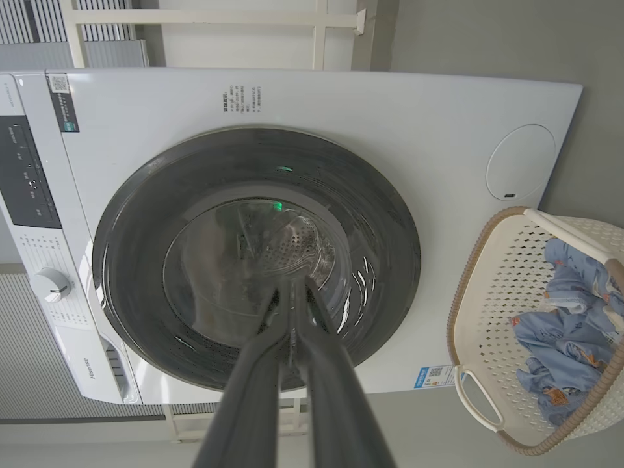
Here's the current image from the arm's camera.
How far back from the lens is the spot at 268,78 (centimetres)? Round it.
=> I'd say 37 cm.
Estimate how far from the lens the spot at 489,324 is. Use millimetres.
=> Its depth is about 546 mm.
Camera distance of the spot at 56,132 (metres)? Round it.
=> It's about 0.35 m away.
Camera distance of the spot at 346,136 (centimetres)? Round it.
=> 41 cm.
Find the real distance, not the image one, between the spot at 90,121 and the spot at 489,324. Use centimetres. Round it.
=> Estimated: 64 cm.
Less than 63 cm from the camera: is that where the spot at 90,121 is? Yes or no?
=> yes
